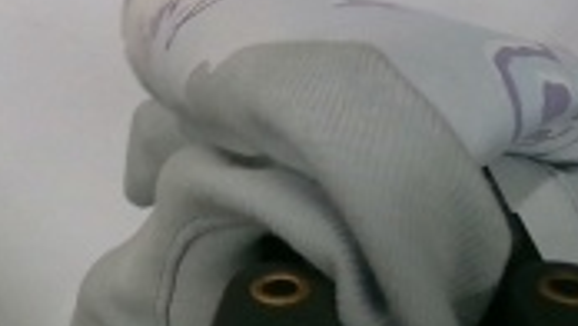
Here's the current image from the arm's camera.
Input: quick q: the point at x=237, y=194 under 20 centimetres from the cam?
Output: Yes.
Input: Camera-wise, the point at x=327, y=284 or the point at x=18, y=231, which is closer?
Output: The point at x=327, y=284.
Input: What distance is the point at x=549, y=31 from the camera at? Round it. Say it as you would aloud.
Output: Forty-four centimetres.
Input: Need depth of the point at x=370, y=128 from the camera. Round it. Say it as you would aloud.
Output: Eight centimetres.
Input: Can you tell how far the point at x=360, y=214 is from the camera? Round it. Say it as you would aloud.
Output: Eight centimetres.
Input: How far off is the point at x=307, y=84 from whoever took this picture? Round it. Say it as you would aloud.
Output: Eight centimetres.
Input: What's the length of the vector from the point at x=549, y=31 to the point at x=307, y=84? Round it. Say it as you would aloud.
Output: Forty centimetres.
